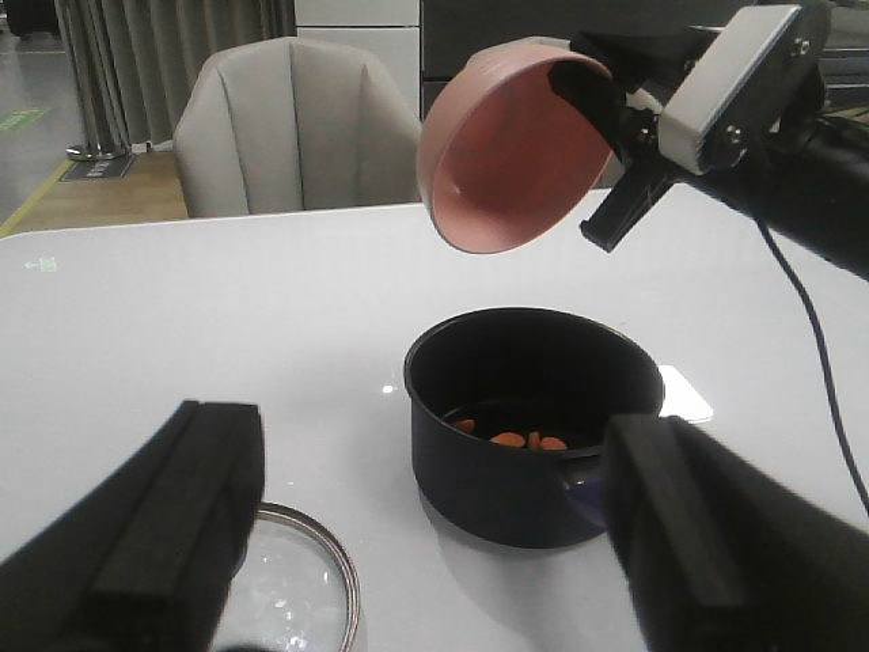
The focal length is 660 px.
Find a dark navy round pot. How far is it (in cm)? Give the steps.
Pixel: (520, 370)
Edge pixels: (464, 529), (565, 314)
Apparent size = sqrt((565 - 464)^2 + (529 - 314)^2) = 238 px
Physical size ≈ 17.6 cm
Depth = focal length * physical size / apparent size = 660 * 17.6 / 238 = 48.8 cm
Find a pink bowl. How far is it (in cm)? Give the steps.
Pixel: (511, 156)
Edge pixels: (513, 44), (513, 246)
Apparent size = 246 - 44 = 202 px
Physical size ≈ 13.0 cm
Depth = focal length * physical size / apparent size = 660 * 13.0 / 202 = 42.5 cm
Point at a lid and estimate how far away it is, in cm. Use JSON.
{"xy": [293, 591], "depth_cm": 39.7}
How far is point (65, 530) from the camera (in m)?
0.08
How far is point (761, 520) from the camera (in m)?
0.08
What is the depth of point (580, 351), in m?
0.50
